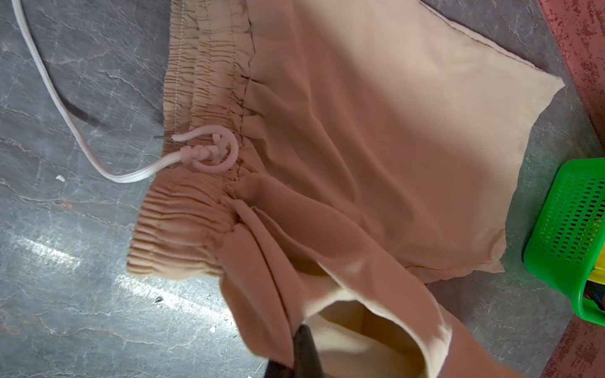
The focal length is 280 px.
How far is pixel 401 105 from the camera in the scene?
1.094 feet

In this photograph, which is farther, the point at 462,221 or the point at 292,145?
the point at 462,221

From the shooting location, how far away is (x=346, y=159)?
1.006ft

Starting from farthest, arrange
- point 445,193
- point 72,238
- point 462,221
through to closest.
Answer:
point 462,221 → point 445,193 → point 72,238

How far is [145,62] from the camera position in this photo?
0.218m

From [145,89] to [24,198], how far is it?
11.6 centimetres

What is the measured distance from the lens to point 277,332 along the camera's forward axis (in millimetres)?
90

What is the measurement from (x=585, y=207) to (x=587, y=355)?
1.478ft

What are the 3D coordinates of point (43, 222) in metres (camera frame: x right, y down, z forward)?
(-0.200, 0.024, 0.212)

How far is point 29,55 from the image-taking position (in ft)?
0.617

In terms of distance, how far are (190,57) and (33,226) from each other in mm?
172

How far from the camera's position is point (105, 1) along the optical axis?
0.654ft

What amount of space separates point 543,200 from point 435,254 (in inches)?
11.13

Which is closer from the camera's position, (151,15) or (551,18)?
(151,15)

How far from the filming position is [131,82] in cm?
21.7

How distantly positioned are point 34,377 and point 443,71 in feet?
1.638

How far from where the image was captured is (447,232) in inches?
15.95

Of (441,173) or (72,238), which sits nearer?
(72,238)

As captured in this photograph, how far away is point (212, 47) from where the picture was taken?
22.9 cm

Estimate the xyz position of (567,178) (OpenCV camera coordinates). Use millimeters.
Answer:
(449, -17, 497)

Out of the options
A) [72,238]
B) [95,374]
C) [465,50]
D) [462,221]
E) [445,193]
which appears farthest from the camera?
[462,221]

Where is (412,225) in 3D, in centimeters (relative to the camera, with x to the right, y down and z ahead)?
(13.8, 4.3, 36.2)

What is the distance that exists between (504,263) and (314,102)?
1.498ft
